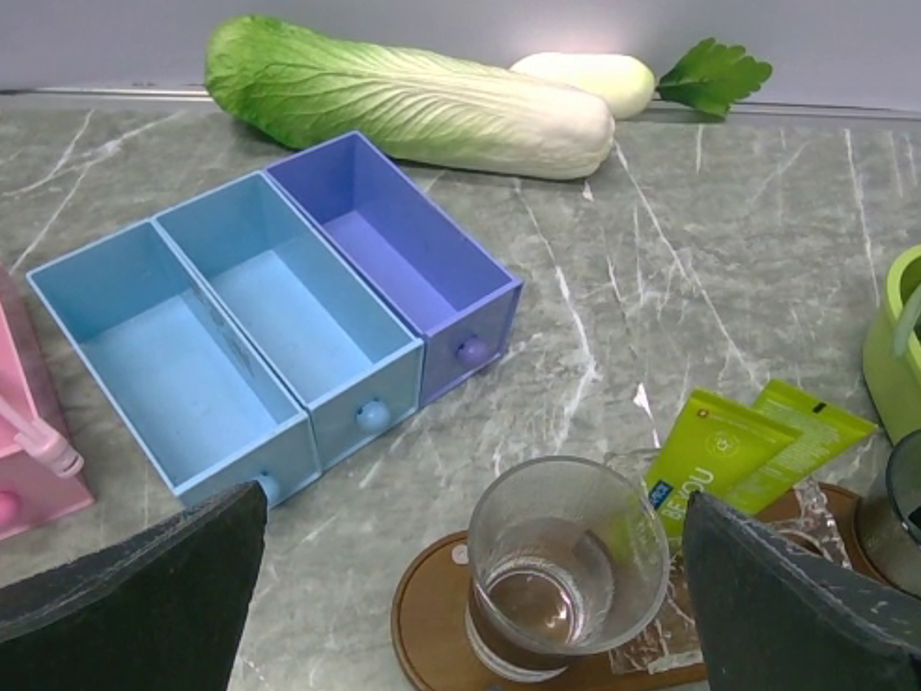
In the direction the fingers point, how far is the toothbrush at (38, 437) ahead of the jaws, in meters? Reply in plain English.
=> Looking down the gripper's axis, the fingertips are behind the toothbrush at (38, 437) by 0.121 m.
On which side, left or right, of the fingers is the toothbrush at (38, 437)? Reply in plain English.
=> Horizontally, the toothbrush at (38, 437) is offset from the gripper to the left.
